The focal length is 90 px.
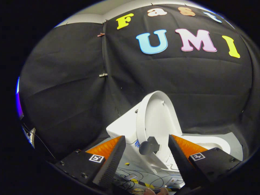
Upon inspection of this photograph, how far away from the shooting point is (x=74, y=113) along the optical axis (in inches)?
36.10

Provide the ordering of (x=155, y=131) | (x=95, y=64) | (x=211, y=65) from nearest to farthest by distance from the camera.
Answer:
1. (x=155, y=131)
2. (x=211, y=65)
3. (x=95, y=64)

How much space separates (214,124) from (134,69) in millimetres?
1169

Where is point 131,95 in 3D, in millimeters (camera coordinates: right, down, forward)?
(21, -25, 1104)

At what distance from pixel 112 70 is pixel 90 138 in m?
1.116

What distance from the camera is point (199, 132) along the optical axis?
0.732 meters

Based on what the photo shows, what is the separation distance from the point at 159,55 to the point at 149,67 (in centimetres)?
17.5

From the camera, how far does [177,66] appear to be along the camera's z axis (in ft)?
2.245

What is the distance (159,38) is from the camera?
0.684 metres

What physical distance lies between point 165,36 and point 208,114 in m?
1.054

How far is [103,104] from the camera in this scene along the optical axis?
1.193m

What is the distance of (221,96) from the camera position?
50.1cm

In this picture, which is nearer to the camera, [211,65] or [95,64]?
[211,65]

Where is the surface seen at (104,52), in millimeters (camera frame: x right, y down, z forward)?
(-403, -716, 1080)

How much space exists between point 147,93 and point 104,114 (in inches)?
27.34

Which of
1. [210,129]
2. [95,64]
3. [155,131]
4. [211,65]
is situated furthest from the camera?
[95,64]

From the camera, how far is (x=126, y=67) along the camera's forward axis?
99.9 cm

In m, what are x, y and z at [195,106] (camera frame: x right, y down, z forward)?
(0.638, 0.100, 0.705)

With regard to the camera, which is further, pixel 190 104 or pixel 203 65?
pixel 190 104

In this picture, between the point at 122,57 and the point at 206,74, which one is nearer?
the point at 206,74

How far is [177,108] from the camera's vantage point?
0.823 metres

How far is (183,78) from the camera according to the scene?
68.8 cm

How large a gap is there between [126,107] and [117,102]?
148 millimetres
